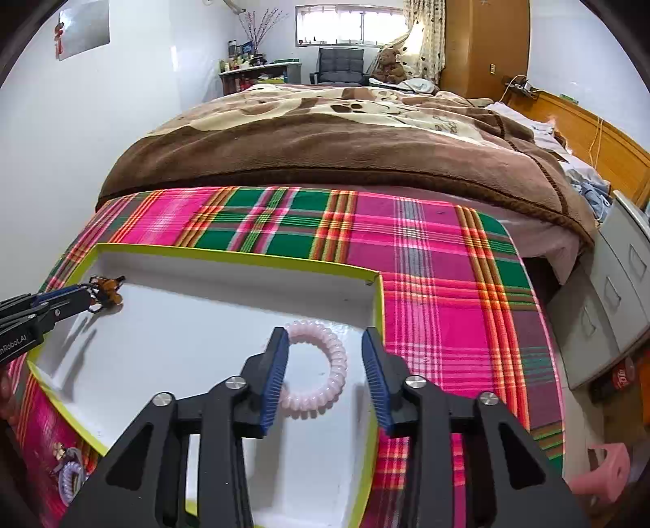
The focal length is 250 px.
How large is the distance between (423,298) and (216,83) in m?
2.70

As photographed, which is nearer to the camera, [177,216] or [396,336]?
[396,336]

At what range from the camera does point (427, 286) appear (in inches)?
7.20

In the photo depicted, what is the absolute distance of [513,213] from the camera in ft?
1.54

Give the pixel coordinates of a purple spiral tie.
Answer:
(69, 474)

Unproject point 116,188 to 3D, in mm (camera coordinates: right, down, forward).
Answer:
(-657, -268, 561)

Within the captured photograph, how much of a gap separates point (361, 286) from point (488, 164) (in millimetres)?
612

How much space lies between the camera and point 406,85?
5.803 ft

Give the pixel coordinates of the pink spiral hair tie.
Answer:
[321, 365]

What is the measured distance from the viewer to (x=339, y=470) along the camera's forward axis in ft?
0.33

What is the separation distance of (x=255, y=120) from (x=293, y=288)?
66.1 centimetres

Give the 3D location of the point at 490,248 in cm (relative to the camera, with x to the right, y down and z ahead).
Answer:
(16.8, -2.4, 21.0)

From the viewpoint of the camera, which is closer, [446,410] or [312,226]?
[446,410]

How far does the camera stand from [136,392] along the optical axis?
121 mm

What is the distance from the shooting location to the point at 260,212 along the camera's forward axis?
0.817 ft

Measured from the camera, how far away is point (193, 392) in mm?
127

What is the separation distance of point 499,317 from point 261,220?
23.2 cm

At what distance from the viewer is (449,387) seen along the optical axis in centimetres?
12.9

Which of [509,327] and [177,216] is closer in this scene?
[509,327]
